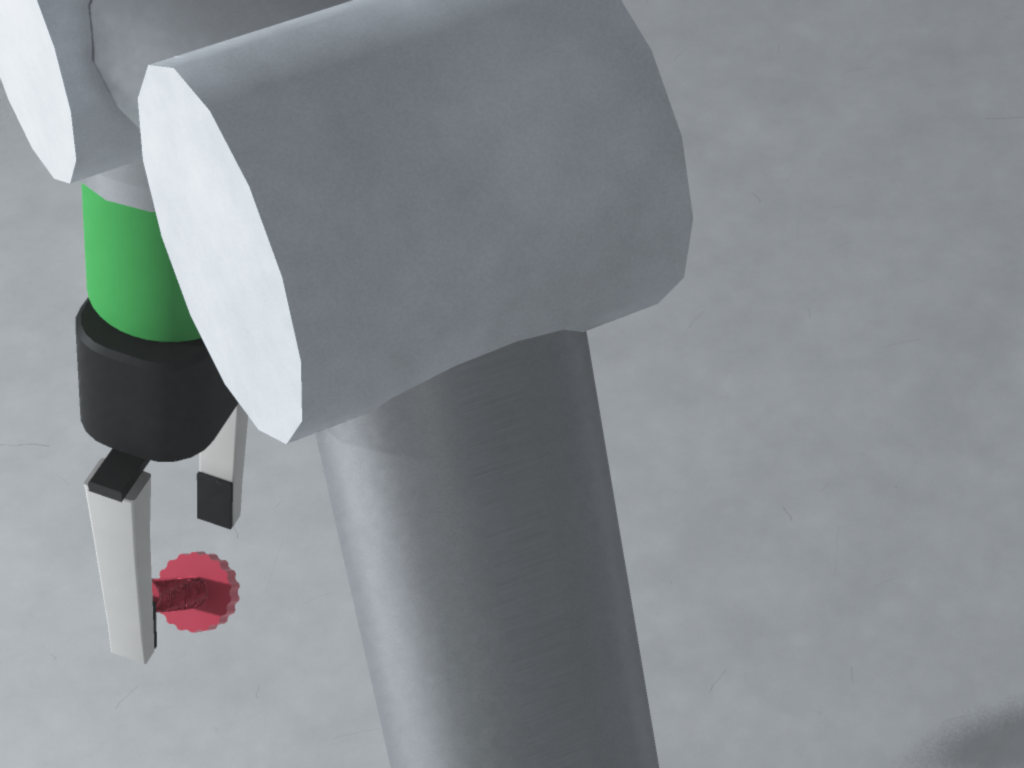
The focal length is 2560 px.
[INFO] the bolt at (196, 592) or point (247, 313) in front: point (247, 313)
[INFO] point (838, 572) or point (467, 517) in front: point (467, 517)
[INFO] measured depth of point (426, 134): 0.66 m
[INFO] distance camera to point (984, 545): 1.55 m
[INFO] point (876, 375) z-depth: 1.68 m
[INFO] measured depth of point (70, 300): 1.80 m
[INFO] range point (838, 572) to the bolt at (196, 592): 0.48 m
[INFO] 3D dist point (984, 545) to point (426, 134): 0.96 m
